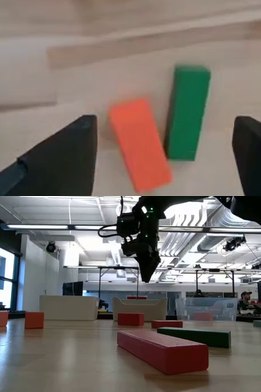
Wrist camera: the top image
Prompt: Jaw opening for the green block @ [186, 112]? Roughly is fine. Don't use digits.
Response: Three centimetres

